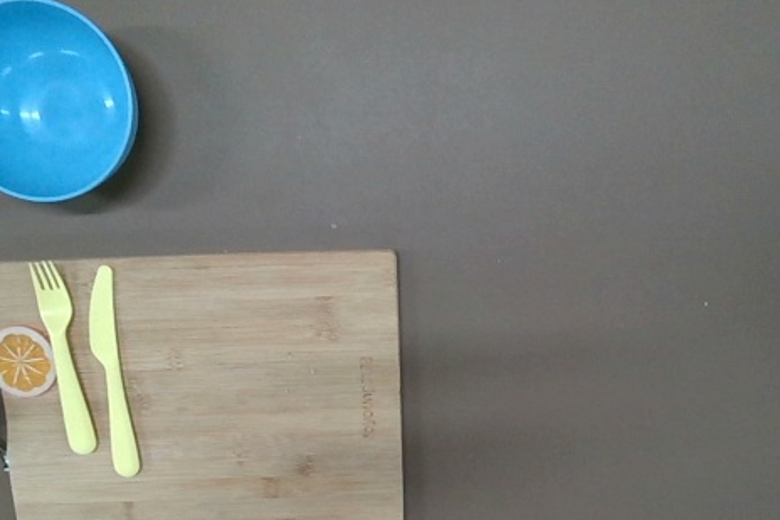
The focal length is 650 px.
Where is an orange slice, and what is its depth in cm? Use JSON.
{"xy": [19, 352], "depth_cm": 52.2}
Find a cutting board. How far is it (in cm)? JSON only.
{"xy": [261, 357], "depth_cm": 52.7}
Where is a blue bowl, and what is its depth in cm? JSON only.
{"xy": [34, 84], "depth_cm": 48.3}
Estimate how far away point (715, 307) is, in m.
0.533
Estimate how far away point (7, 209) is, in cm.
51.6
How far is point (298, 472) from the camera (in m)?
0.546
